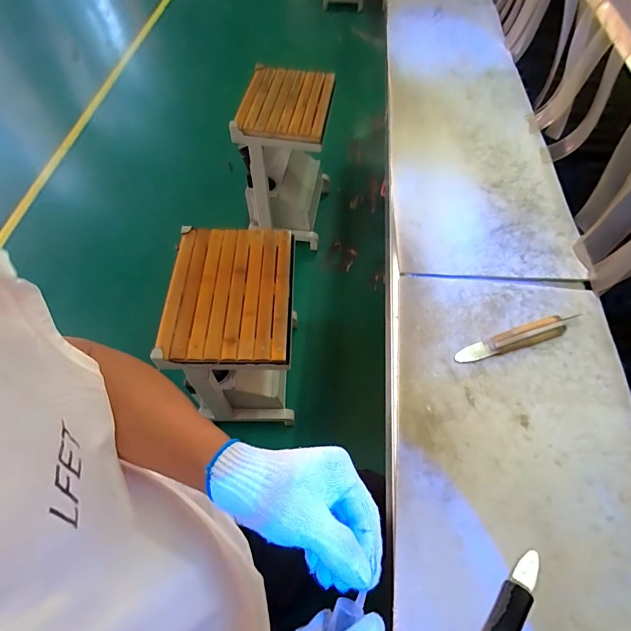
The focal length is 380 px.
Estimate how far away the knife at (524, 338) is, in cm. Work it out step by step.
Edges: (453, 358), (580, 315)
Actual span across the line of sight ~ 18.5 cm
Span in pixels = sqrt((580 - 453)**2 + (358 - 315)**2) = 134 px
Depth = focal length * actual span / span in pixels = 380 * 18.5 / 134 = 52.5 cm
